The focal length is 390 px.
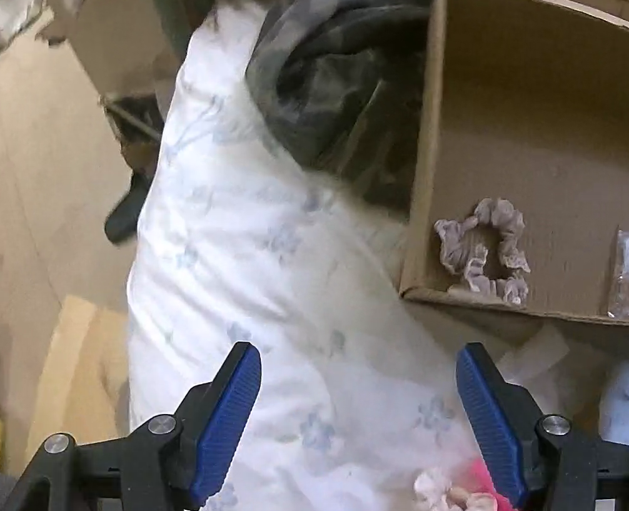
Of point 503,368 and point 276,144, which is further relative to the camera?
point 276,144

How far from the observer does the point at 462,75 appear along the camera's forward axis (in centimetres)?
26.1

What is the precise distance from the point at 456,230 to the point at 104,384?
605mm

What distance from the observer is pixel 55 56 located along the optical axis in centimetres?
136.9

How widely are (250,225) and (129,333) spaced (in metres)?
0.121

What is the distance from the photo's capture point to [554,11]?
0.164 m

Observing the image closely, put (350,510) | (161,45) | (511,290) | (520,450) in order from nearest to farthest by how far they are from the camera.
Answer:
(520,450) < (350,510) < (511,290) < (161,45)

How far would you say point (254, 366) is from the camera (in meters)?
0.115

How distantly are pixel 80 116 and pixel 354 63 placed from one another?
124.1 cm

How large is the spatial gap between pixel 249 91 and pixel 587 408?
355 millimetres

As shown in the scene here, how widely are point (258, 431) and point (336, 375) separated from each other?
0.195ft

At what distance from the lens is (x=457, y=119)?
26.5cm

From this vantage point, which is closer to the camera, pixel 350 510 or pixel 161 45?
pixel 350 510

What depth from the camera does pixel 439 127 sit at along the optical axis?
0.872 feet

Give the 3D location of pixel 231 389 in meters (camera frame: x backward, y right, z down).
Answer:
(-0.094, -0.022, 0.035)

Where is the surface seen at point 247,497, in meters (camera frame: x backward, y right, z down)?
(-0.196, -0.044, 0.144)

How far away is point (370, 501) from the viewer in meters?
0.189

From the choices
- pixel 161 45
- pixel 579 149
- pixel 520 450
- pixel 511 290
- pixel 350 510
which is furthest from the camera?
pixel 161 45

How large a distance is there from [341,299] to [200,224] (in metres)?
0.120

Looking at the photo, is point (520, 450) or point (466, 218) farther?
point (466, 218)

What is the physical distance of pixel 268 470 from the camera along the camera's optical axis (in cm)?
20.4

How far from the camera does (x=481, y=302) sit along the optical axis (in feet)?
0.485

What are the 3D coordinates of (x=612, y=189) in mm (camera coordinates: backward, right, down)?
(-234, 233, -52)
